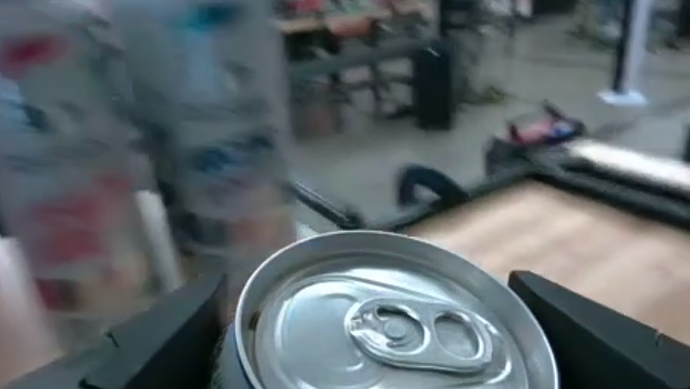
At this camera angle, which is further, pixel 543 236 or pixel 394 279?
pixel 543 236

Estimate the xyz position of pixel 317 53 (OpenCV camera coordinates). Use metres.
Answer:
(-0.192, -0.963, 3.424)

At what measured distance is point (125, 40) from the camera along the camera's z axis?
0.195m

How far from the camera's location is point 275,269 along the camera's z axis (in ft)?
0.311

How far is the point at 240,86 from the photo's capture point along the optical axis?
0.215m

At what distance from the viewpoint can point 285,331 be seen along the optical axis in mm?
88

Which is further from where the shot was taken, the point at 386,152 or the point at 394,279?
the point at 386,152

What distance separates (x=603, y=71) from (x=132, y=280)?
5190mm

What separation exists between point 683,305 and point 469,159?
269.9cm

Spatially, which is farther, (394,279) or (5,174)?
(5,174)

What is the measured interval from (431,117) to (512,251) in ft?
10.176

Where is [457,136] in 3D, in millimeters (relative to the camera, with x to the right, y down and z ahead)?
(771, -401, 3489)

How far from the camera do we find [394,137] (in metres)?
3.571

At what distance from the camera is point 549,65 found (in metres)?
4.984

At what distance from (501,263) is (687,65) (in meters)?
5.219

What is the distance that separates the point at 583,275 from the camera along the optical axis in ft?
1.670

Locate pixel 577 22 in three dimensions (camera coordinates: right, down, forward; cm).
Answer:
(229.7, -170.5, 506.0)

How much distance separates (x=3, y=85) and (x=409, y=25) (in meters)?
3.809

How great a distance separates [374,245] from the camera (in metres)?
0.108

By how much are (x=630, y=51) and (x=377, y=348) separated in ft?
15.451

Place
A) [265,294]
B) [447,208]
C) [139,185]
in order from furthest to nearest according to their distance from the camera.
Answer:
1. [447,208]
2. [139,185]
3. [265,294]

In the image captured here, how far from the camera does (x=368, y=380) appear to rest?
8.2cm

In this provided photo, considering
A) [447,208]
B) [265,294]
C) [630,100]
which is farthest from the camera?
[630,100]
